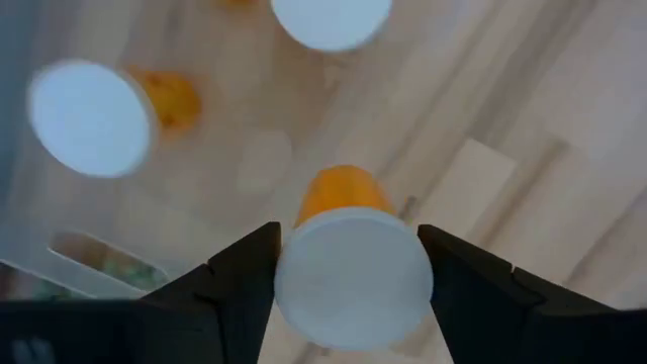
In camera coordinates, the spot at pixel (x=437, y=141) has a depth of 206 millimeters.
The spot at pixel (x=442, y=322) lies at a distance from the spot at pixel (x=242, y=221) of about 157 millimeters.
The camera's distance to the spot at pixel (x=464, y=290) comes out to 79 millimeters.
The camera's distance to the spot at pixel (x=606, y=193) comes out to 224 millimeters.
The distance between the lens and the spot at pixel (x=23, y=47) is 178 millimeters.
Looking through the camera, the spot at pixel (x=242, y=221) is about 219 millimeters away.
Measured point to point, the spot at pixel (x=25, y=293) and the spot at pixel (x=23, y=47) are 168 millimeters apart.
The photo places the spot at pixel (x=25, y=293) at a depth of 230 millimeters.
